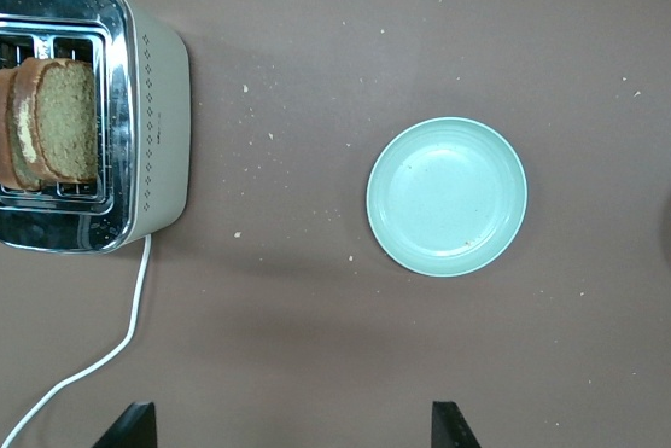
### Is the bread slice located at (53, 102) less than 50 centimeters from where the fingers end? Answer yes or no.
Yes

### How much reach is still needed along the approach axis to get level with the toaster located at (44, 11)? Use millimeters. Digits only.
253

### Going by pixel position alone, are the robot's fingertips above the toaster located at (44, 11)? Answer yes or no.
No

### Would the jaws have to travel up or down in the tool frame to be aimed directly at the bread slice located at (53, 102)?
up

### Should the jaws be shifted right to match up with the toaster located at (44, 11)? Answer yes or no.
No

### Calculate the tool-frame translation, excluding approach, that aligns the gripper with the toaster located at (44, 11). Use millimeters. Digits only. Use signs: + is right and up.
(-230, 232)

